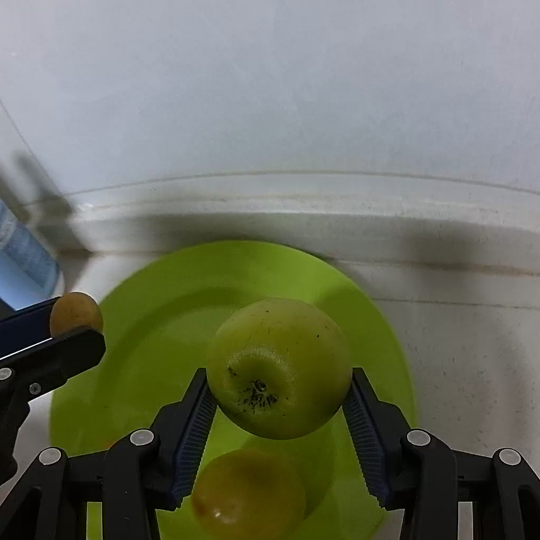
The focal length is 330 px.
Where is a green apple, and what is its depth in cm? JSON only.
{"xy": [278, 366], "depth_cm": 9.1}
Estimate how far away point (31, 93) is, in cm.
14.2
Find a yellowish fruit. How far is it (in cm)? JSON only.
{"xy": [248, 498], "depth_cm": 10.4}
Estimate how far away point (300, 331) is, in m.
0.095
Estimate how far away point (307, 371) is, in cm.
9.1
